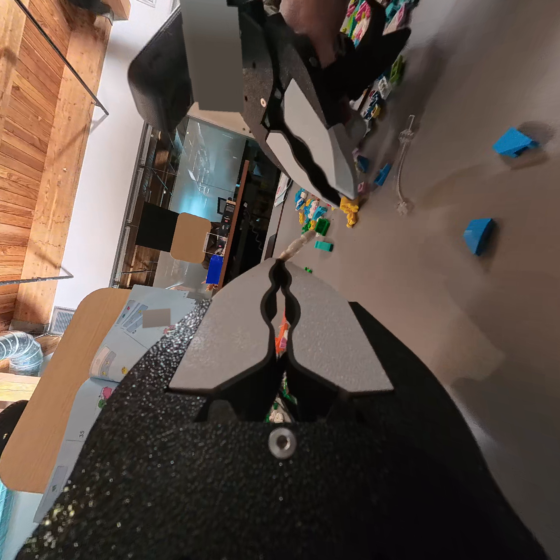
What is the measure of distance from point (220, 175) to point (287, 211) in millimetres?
3915

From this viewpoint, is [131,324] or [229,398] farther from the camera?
[131,324]

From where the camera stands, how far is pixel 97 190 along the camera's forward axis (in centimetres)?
343.0

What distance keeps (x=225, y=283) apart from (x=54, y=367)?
4.495 feet

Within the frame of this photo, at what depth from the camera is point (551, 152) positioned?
0.08m

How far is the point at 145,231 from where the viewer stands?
1.55 metres

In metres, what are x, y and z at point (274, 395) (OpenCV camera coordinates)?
(-0.007, 0.131, 0.266)

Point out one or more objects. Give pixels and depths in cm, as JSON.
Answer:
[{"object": "plate", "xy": [296, 246], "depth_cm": 13.4}, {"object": "instruction booklet", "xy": [121, 348], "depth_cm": 41.7}]

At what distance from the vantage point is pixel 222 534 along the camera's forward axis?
0.04 meters

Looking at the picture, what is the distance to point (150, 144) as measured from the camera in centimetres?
365.1

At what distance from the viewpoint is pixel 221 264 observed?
1.92 metres

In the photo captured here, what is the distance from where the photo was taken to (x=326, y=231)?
0.26 m

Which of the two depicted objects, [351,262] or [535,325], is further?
[351,262]

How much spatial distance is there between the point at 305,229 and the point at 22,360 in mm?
3680

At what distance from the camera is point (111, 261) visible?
3.55 metres

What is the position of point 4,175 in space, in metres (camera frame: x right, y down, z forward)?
(-3.158, -1.199, 2.694)

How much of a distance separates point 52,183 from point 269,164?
3.16 m

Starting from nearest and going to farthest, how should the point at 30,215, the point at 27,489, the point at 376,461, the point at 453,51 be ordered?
the point at 376,461 < the point at 453,51 < the point at 27,489 < the point at 30,215
